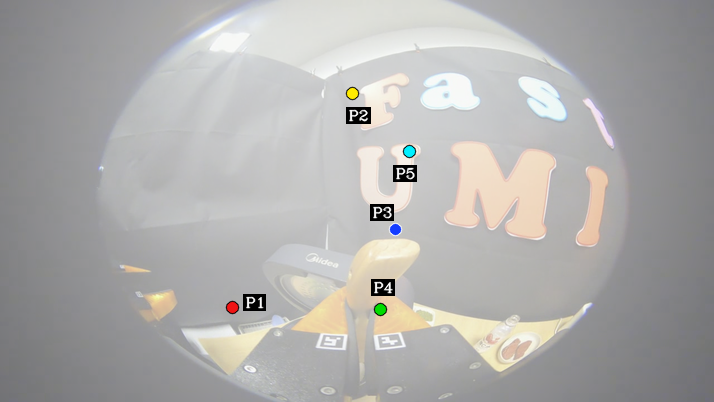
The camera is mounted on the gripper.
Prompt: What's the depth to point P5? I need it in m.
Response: Approx. 0.650 meters

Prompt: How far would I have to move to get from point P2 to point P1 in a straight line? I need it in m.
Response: Approx. 1.429 meters

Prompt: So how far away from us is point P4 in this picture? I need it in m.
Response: Approx. 0.098 meters

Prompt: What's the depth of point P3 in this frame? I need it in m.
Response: Approx. 0.728 meters

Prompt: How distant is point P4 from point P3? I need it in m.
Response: Approx. 0.647 meters

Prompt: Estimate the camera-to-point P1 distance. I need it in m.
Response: Approx. 0.563 meters

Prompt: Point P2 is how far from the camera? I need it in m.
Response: Approx. 0.836 meters

